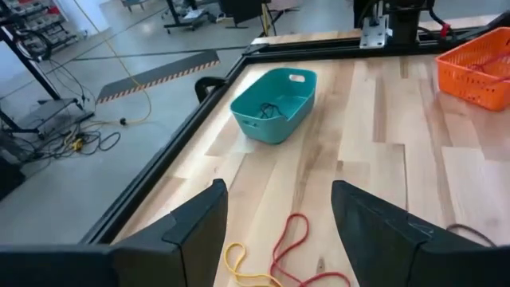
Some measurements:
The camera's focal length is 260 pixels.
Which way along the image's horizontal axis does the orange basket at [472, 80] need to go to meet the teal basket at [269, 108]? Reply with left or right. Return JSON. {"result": "left"}
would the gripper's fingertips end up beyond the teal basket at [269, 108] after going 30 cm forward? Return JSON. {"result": false}
